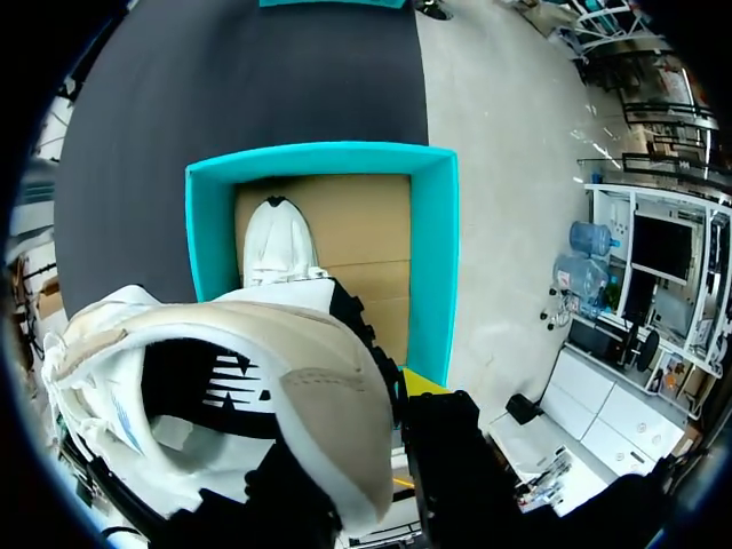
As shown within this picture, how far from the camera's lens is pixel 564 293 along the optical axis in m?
1.67

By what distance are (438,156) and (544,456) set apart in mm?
2693

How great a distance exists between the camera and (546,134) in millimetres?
1309

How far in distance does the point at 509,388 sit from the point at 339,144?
2.37 m

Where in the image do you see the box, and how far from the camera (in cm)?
[438, 228], 29.6 cm

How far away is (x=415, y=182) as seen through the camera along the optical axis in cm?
34.5

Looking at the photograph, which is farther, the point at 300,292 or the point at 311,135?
the point at 311,135

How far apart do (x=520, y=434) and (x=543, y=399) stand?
2.029 ft

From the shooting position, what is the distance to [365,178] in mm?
347

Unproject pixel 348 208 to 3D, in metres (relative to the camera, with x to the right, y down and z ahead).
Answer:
(-0.052, -0.111, 0.352)

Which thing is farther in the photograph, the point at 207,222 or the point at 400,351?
the point at 400,351

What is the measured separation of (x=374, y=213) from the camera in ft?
1.20

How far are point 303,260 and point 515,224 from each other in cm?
153.4

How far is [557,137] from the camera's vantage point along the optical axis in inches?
53.21

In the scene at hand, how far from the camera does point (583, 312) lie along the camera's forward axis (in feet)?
5.39

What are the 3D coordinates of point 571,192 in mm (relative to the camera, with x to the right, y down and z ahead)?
(1659, -781, 1518)

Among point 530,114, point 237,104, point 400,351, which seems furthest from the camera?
point 530,114

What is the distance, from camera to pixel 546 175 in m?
1.40
